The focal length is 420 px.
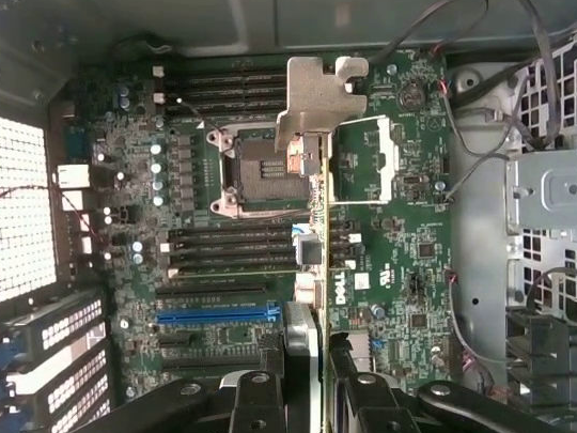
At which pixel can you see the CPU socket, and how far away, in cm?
(256, 169), 33.7 cm

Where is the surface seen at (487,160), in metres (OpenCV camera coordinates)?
(0.167, -0.047, 0.354)

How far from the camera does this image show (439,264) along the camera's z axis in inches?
13.58

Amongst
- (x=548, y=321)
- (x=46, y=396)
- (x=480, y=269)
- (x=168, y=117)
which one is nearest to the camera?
(x=46, y=396)

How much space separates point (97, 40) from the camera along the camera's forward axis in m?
0.291

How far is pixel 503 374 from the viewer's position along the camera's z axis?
345 mm

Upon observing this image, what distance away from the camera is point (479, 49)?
347mm

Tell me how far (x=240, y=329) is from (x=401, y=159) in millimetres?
190

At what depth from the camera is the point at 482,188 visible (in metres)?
0.356

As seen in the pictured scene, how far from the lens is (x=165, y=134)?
33.7 cm

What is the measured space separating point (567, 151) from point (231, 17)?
229mm

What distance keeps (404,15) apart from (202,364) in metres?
0.301

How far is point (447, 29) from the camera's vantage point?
0.306 m

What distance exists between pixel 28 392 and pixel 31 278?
74 millimetres

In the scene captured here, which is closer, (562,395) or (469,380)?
(562,395)

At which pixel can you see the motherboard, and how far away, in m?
(410, 238), 0.344 m

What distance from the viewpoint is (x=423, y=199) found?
341mm

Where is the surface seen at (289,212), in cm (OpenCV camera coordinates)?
(0.0, -0.3, 34.0)

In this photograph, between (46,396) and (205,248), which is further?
(205,248)

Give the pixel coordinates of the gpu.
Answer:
[302, 345]
